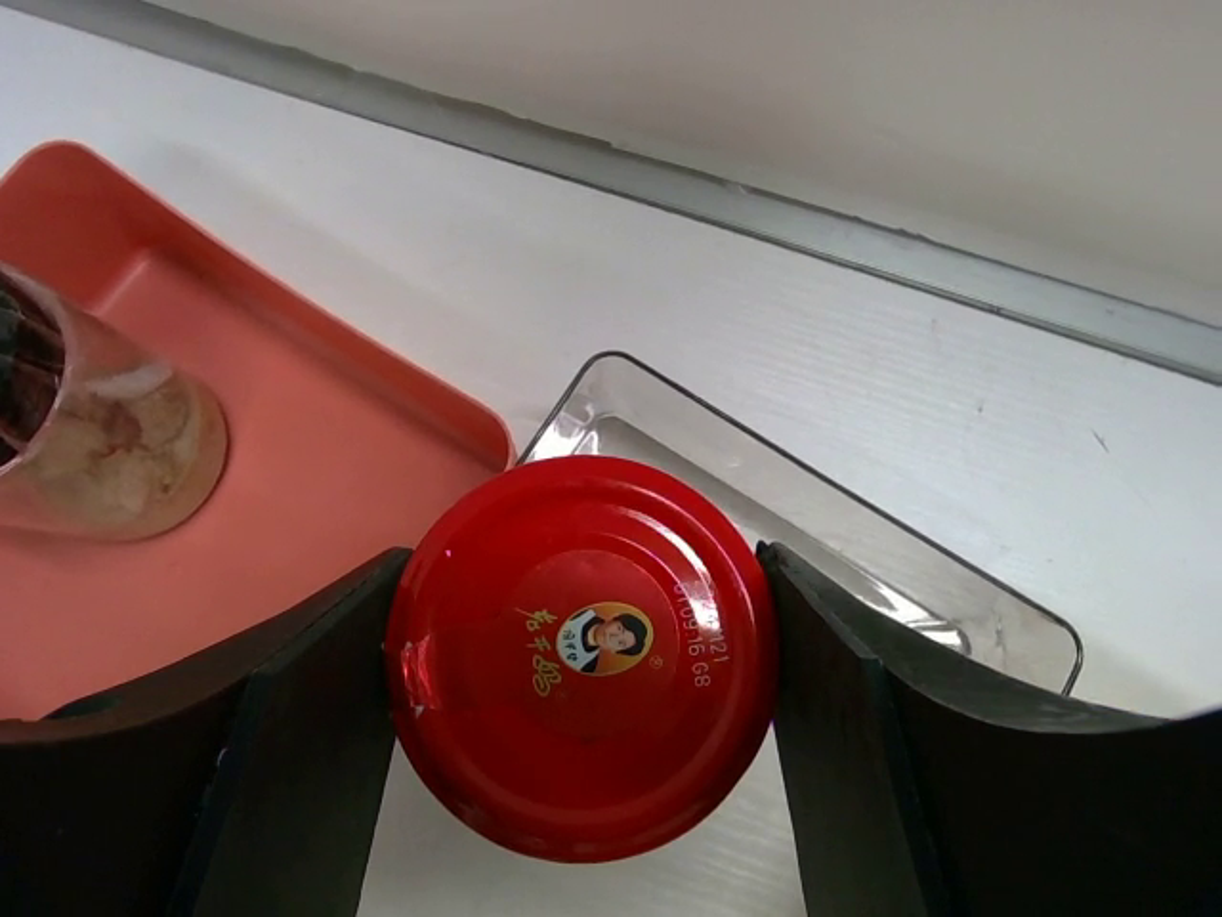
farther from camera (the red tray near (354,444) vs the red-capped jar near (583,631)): red tray
